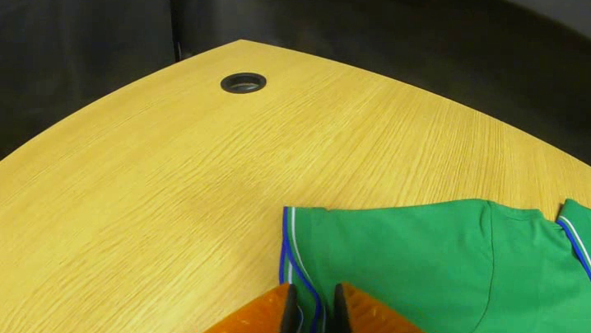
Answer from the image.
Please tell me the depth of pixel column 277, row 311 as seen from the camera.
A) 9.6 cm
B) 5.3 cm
A)
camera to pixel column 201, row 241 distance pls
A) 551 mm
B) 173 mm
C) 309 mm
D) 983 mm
B)
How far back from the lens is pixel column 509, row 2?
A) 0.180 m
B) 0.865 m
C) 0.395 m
A)
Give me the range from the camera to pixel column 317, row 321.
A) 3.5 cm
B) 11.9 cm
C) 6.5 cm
B)
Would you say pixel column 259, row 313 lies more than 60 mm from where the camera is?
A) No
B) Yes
B)
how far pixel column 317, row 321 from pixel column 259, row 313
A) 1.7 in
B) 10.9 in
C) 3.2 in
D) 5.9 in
A)
